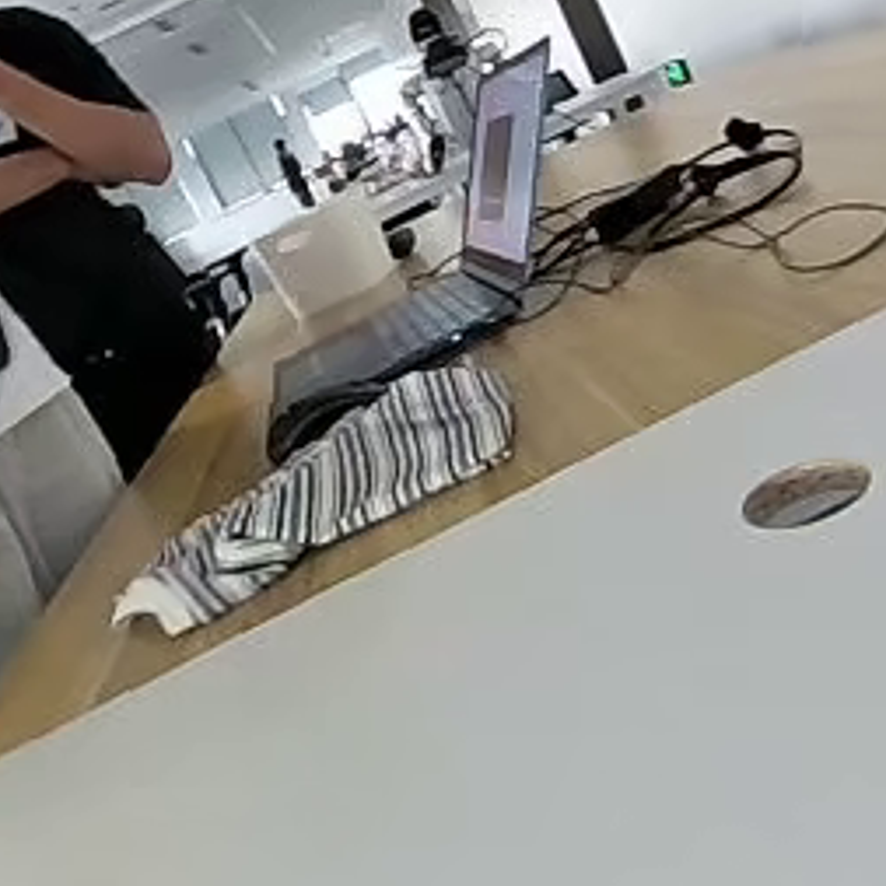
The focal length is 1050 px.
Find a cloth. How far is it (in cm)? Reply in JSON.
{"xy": [443, 425], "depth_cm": 70.9}
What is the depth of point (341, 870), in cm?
33.8
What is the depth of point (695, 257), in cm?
94.1
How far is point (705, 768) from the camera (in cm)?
31.0
